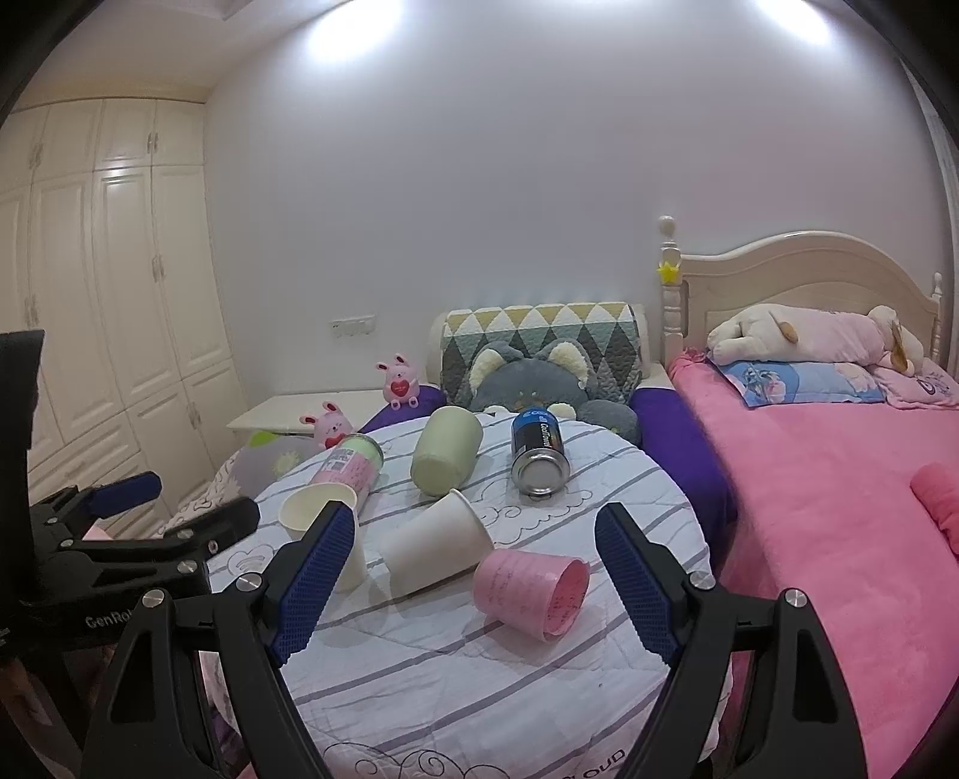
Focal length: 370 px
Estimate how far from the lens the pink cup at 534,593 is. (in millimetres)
217

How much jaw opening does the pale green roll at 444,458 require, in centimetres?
7.3

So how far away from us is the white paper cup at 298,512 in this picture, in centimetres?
30.1

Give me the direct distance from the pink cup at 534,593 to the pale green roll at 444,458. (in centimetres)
21.3

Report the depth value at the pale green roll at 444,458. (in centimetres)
40.7

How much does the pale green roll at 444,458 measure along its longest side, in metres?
0.117

